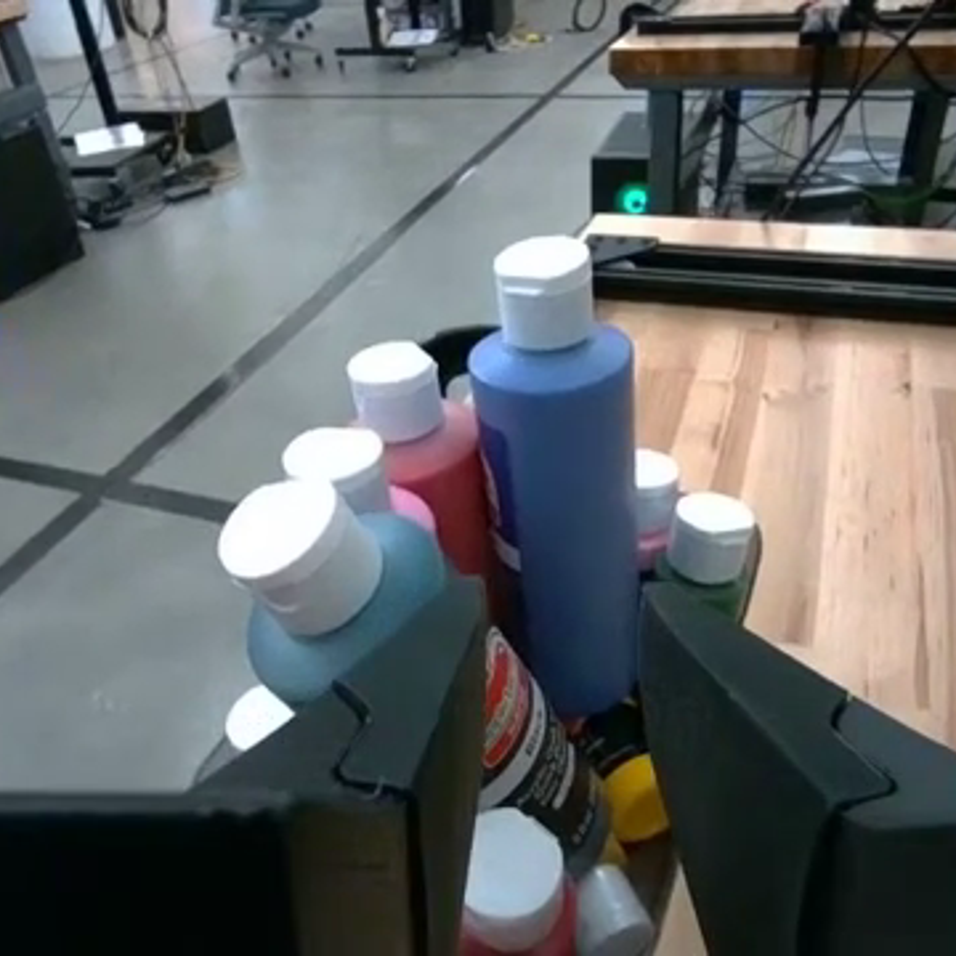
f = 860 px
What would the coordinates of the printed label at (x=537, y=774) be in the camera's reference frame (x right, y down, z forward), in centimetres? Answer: (1.3, 7.5, 22.4)
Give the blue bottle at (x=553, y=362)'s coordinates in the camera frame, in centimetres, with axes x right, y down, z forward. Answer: (1.9, -3.5, 24.6)
